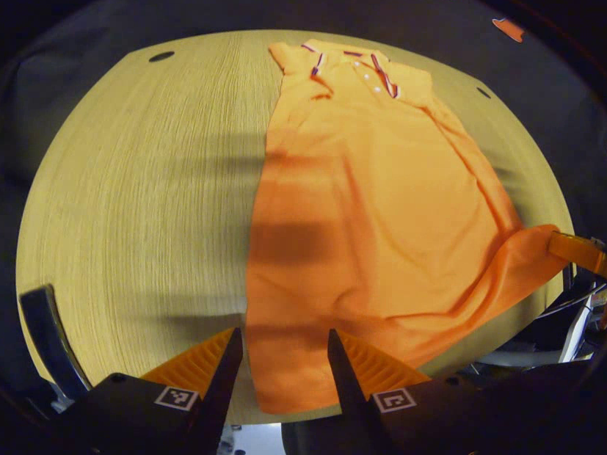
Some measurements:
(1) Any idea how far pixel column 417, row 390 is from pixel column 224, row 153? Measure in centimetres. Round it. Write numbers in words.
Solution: twenty-four centimetres
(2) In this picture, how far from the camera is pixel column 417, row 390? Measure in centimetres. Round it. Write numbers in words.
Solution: six centimetres
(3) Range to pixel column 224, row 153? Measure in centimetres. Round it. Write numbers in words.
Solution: twenty-one centimetres
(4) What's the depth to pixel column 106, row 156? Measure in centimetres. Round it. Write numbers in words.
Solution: nineteen centimetres
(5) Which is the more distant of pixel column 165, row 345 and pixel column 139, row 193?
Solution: pixel column 139, row 193
